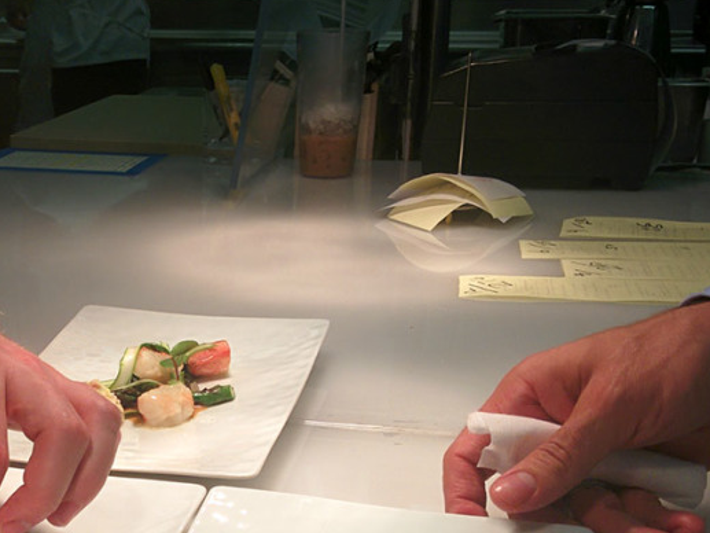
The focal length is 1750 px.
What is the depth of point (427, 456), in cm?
103.0
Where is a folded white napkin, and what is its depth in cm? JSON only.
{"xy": [609, 470], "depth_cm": 93.2}
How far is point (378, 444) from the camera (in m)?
1.05
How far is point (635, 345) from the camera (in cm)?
92.8
